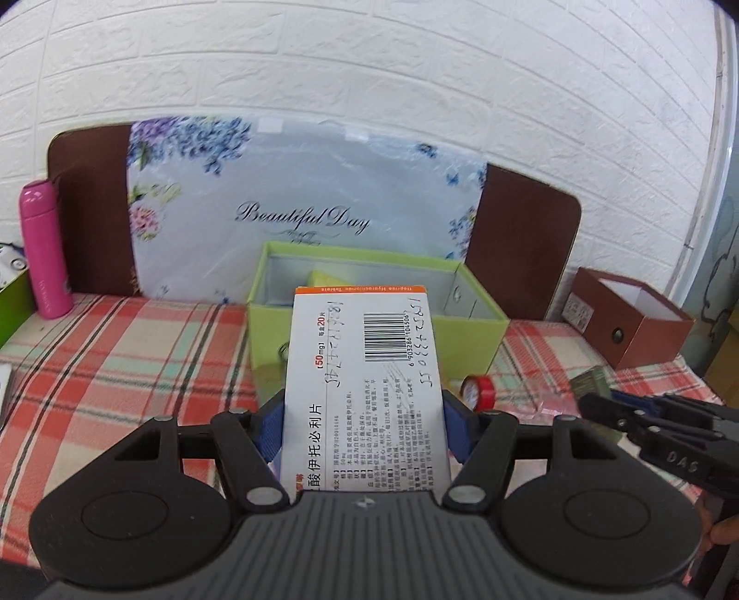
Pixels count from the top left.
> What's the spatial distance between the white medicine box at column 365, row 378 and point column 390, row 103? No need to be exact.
roughly 16 inches
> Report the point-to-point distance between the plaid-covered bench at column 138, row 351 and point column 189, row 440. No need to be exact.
roughly 13 inches
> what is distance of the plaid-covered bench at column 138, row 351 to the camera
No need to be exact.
roughly 13 inches
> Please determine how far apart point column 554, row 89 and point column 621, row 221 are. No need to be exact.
roughly 13 inches
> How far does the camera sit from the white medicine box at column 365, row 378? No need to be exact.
roughly 5 inches
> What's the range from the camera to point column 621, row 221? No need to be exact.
roughly 21 inches
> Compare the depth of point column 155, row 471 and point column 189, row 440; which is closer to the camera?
point column 155, row 471
